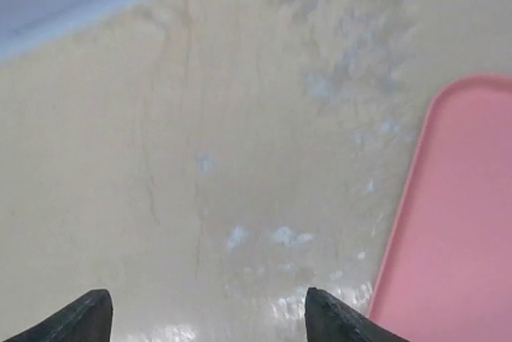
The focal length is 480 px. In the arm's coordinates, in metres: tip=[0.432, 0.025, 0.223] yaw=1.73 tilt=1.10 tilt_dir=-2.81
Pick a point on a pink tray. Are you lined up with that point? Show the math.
Pink tray: pixel (481, 284)
Where the gripper would land if lowered straight down: (302, 321)
Gap right in the picture ≈ 0.120 m
Gap up in the picture ≈ 0.022 m
Picture right, in the arm's axes = (cos(yaw), sin(yaw)) = (cos(1.73), sin(1.73)) = (-0.159, 0.987)
Picture up, in the arm's axes = (-sin(yaw), cos(yaw)) = (-0.987, -0.159)
Move = gap right × picture right + gap up × picture up = 0.120 × (-0.159, 0.987) + 0.022 × (-0.987, -0.159) = (-0.041, 0.115) m
Target = tip + move = (0.432, 0.025) + (-0.041, 0.115) = (0.391, 0.140) m
Length of the move = √((-0.041)² + 0.115²) = 0.122 m
Lined up (within 0.02 m)? 0.122 ≥ 0.02, so no
